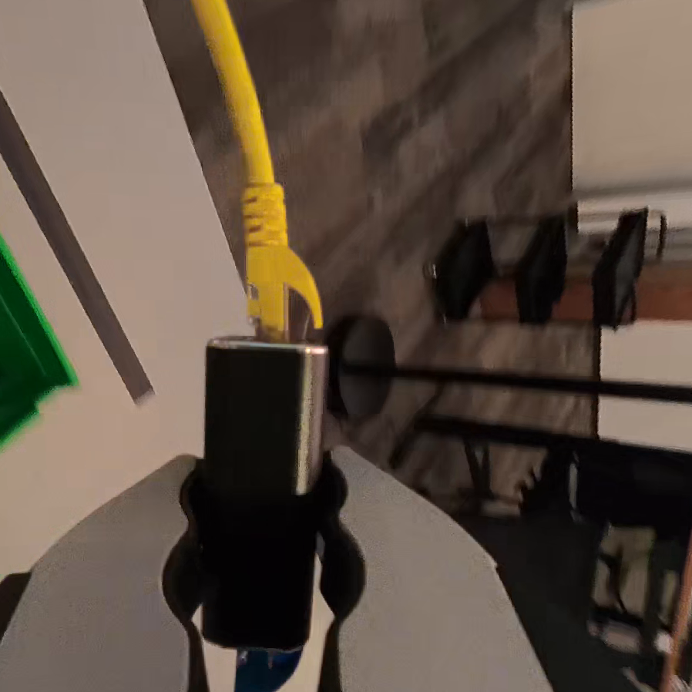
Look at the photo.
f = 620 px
depth check: the spot at pixel (421, 473) vs the small black switch seen at (263, 492), which is farther -> the spot at pixel (421, 473)
Check whether the distance from the camera to the spot at pixel (411, 461) is below 5 ft. -> nope
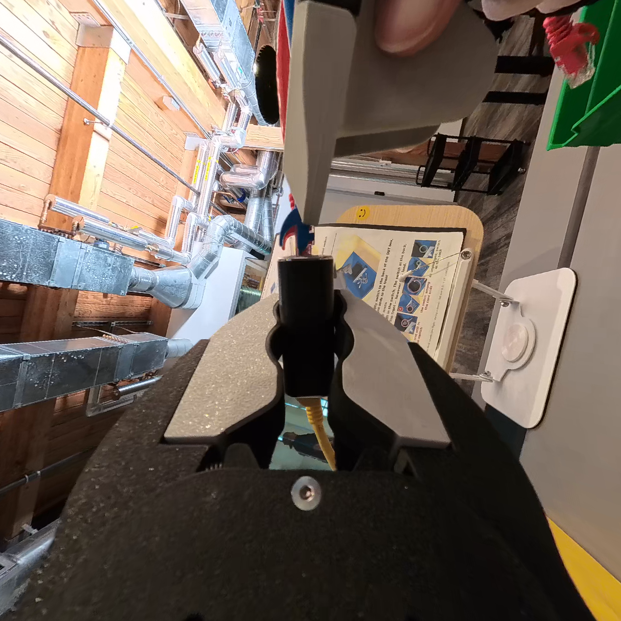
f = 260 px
depth check: the spot at pixel (176, 380) vs the small black box-shaped ethernet switch seen at (307, 331), which is farther -> the small black box-shaped ethernet switch seen at (307, 331)
Check whether the distance from the camera to the spot at pixel (218, 545) is below 0.1 ft. -> nope
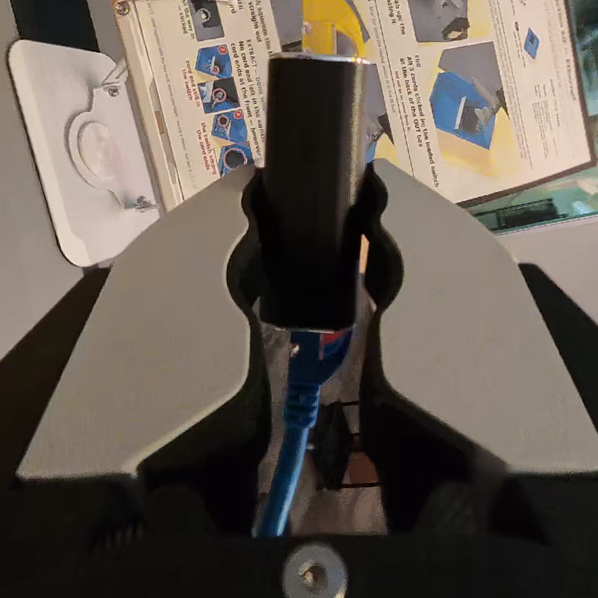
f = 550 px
depth check: the spot at pixel (508, 143) vs the black switch seen at (309, 203), which is farther -> the spot at pixel (508, 143)
Check whether the distance from the camera to the spot at pixel (172, 194) is below 2.8 ft. -> yep
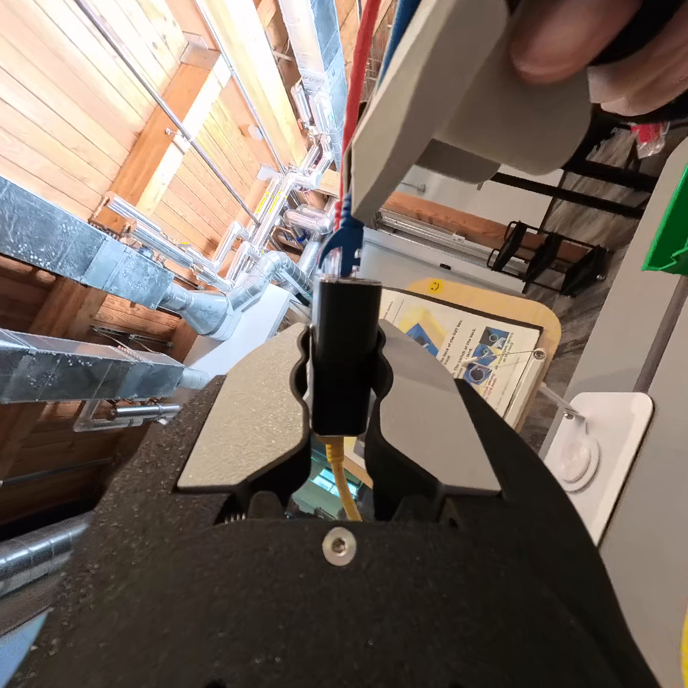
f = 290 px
depth check: the spot at pixel (15, 42) vs the switch seen at (344, 357), which is farther -> the spot at pixel (15, 42)
Check whether the distance from the camera to the spot at pixel (12, 507) is below 4 ft. -> nope
